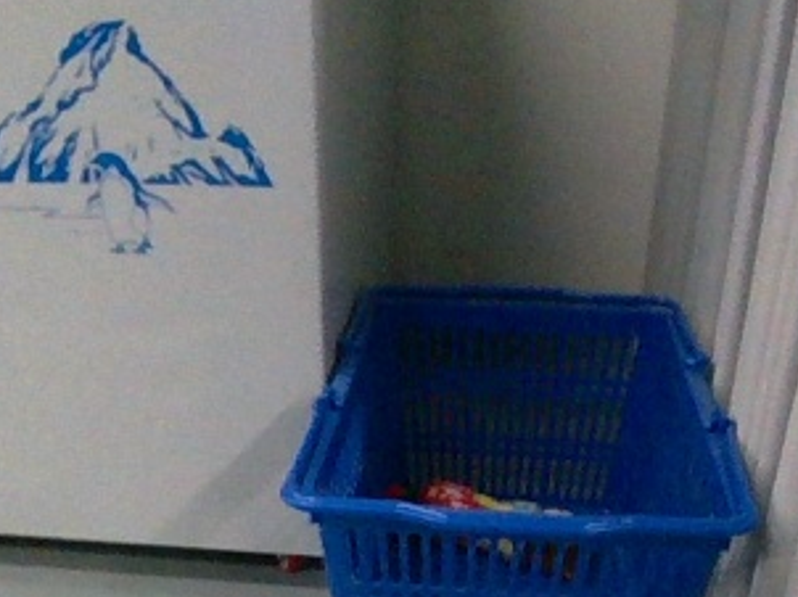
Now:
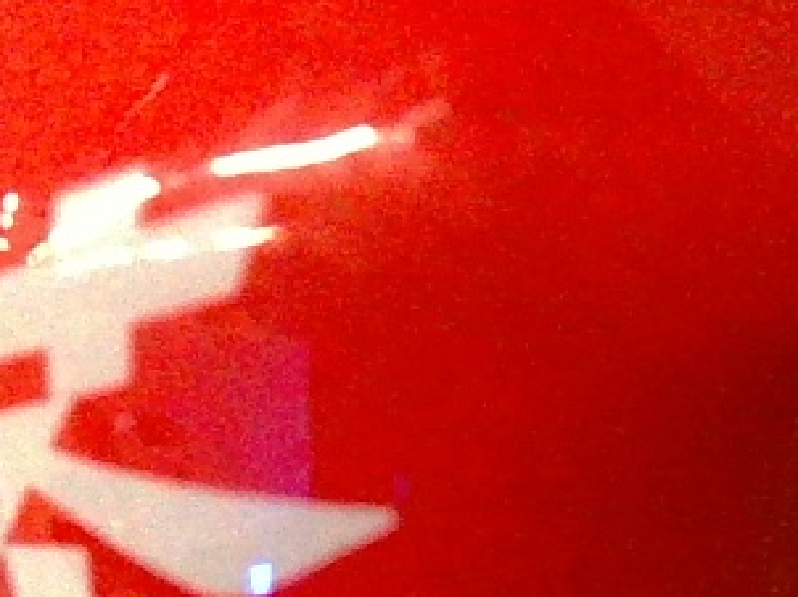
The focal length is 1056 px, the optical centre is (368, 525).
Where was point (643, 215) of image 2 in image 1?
out of view
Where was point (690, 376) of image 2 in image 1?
out of view
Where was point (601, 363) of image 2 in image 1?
out of view
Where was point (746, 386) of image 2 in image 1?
out of view
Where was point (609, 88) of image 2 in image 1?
out of view
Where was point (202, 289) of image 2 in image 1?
out of view
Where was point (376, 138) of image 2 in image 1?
out of view
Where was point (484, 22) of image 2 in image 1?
out of view
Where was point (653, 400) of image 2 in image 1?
out of view
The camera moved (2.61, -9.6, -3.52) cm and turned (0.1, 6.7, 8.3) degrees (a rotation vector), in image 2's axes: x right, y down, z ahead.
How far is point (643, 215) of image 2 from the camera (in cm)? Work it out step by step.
In image 1: out of view, so can't triangulate
Estimated depth ≈ 8.4 cm
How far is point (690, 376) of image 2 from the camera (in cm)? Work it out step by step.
In image 1: out of view, so can't triangulate
Estimated depth ≈ 8.3 cm
